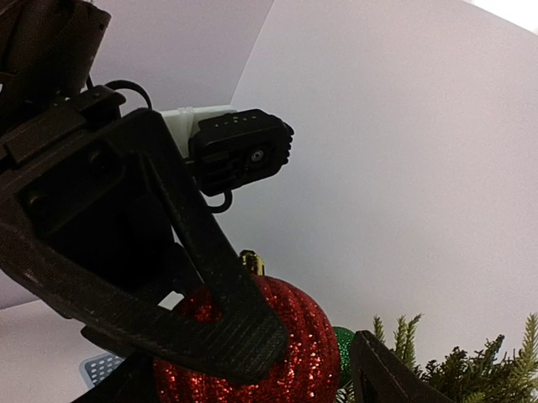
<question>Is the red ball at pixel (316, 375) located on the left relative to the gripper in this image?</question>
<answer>Nope.</answer>
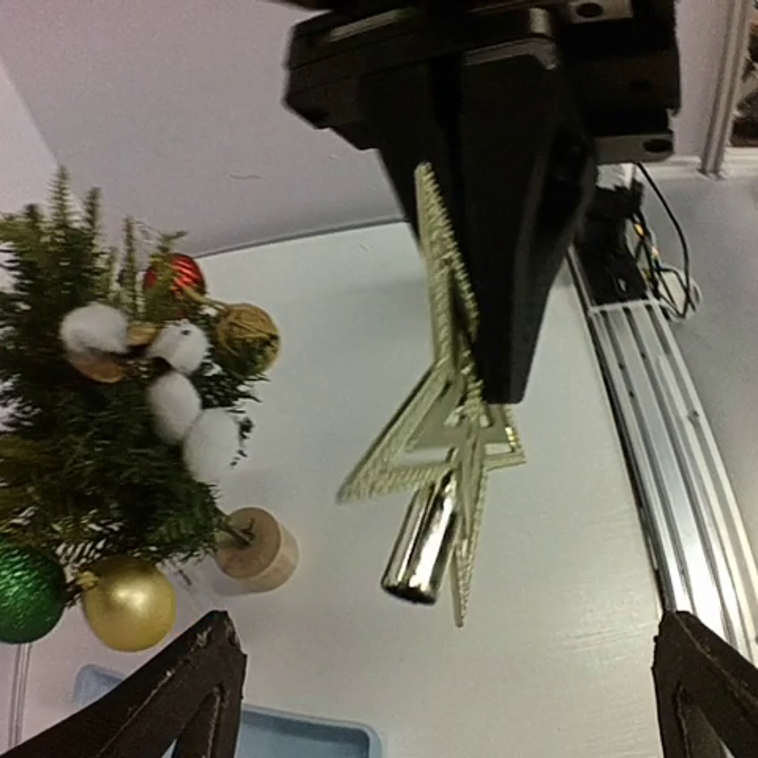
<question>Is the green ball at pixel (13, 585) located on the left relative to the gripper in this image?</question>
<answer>Yep.</answer>
